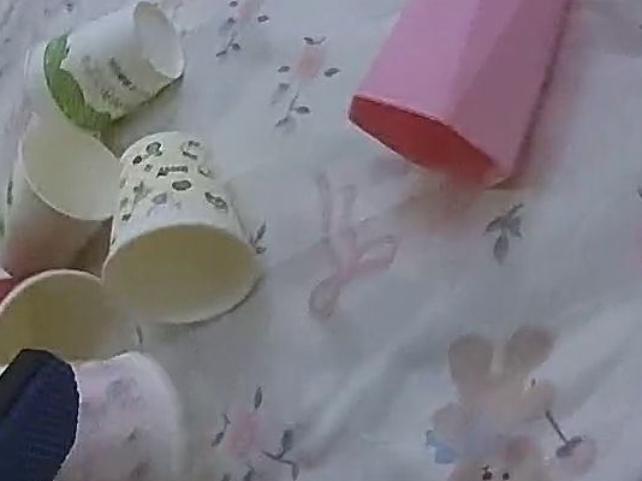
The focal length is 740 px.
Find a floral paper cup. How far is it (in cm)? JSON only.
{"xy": [178, 254], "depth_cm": 31.0}
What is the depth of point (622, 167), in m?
0.251
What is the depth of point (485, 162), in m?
0.258
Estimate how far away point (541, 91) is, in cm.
28.3
